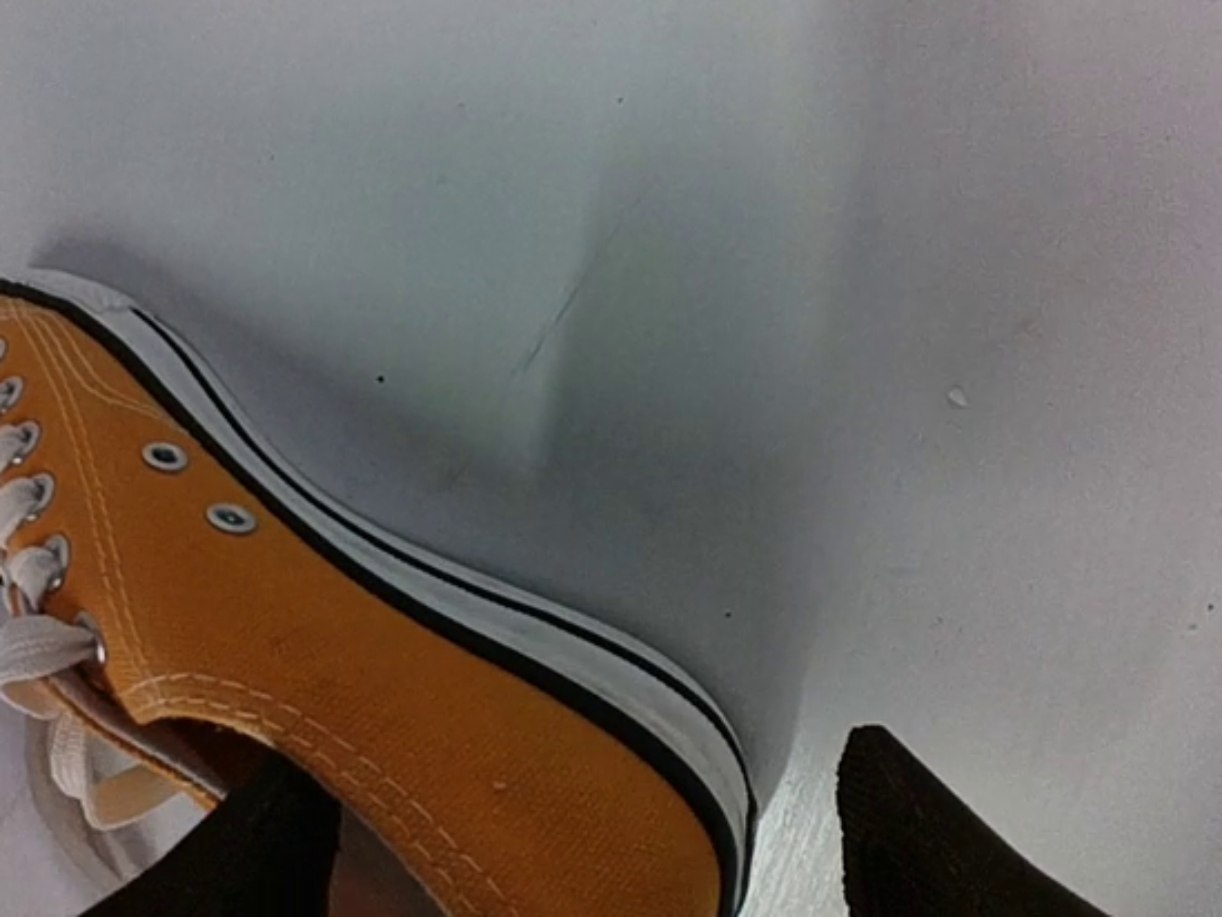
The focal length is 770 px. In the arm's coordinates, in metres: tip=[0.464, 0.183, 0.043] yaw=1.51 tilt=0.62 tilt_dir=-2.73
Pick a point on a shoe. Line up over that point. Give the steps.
Shoe: pixel (208, 615)
Going straight down, the gripper lands at: (606, 768)
Gap right in the image ≈ -0.054 m
Gap up in the image ≈ 0.019 m
Image right, in the arm's axes = (cos(yaw), sin(yaw)) = (cos(1.51), sin(1.51)) = (0.061, 0.998)
Image up, in the arm's axes = (-sin(yaw), cos(yaw)) = (-0.998, 0.061)
Move = gap right × image right + gap up × image up = -0.054 × (0.061, 0.998) + 0.019 × (-0.998, 0.061) = (-0.022, -0.053) m
Goal = tip + move = (0.464, 0.183) + (-0.022, -0.053) = (0.442, 0.130) m
Distance to move = √((-0.022)² + (-0.053)²) = 0.057 m
Already lined up (within 0.02 m)? 0.057 ≥ 0.02, so no
